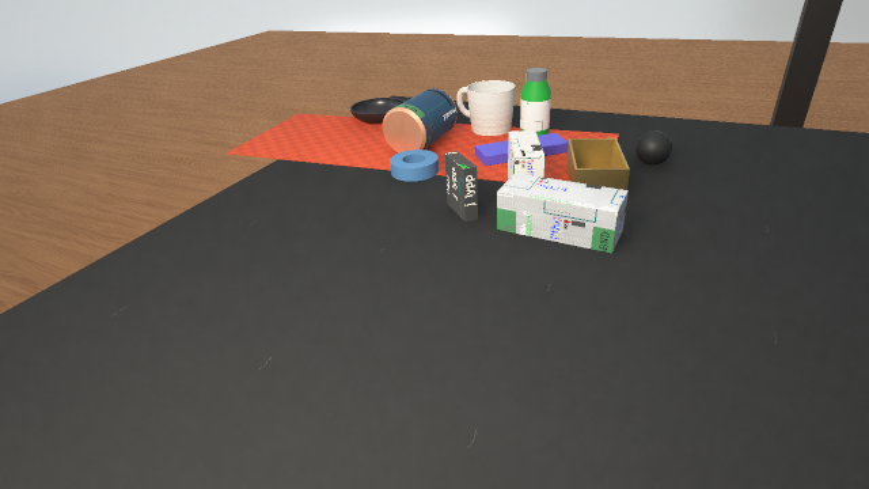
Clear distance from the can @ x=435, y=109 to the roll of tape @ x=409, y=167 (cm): 0.8
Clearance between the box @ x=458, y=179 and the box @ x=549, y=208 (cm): 2.9
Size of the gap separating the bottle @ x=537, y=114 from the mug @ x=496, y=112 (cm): 1.6
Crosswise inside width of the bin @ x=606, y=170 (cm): 5.6
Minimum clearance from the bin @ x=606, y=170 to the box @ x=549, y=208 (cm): 5.0
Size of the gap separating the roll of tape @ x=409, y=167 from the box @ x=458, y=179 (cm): 8.1
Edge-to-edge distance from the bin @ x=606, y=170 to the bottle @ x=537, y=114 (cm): 10.4
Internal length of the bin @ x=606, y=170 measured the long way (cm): 9.6
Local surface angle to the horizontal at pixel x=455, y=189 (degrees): 90
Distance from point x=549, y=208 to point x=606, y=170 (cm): 11.8
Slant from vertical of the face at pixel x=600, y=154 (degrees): 0
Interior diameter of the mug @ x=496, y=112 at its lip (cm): 7.3
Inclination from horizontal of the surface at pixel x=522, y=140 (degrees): 0
